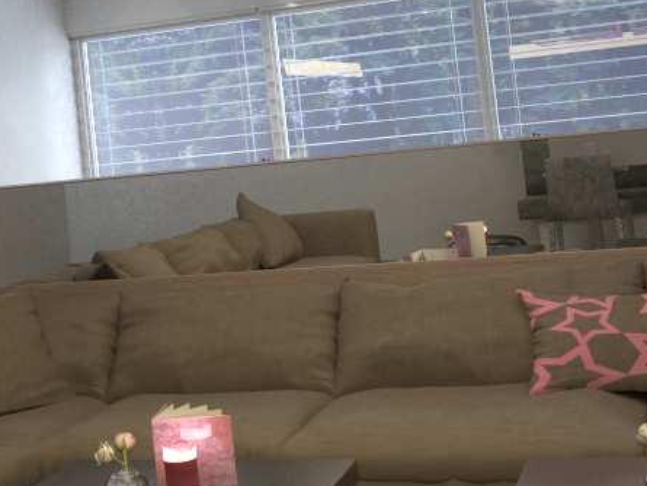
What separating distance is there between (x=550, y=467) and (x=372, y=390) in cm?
95

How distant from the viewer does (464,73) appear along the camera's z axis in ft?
33.9

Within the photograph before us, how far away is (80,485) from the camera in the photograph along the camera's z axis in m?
2.74

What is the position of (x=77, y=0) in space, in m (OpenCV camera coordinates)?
(-2.14, -2.10, 10.95)

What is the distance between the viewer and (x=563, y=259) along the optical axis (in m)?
3.71

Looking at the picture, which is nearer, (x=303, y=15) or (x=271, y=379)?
(x=271, y=379)

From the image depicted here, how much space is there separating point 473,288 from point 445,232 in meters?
0.33

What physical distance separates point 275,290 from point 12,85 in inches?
271

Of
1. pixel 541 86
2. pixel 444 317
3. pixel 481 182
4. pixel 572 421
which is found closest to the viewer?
pixel 572 421

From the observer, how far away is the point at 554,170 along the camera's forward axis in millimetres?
3687

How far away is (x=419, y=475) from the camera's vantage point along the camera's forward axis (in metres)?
3.00

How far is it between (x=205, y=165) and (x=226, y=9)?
1353 mm

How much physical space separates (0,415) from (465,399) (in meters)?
1.26

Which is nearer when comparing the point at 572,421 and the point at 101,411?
the point at 572,421

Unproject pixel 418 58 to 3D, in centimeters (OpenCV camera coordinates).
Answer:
(76, -148, 1041)

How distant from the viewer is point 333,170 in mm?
3851

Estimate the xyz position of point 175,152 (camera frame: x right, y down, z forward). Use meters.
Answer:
(-1.28, -0.78, 11.05)

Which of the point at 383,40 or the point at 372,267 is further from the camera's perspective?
the point at 383,40

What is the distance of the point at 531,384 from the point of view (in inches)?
130

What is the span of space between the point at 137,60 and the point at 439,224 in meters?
7.67

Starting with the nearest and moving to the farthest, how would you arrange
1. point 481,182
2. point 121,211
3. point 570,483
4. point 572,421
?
point 570,483, point 572,421, point 481,182, point 121,211

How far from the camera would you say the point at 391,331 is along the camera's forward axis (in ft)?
11.5

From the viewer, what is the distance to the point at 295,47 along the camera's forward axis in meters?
10.7
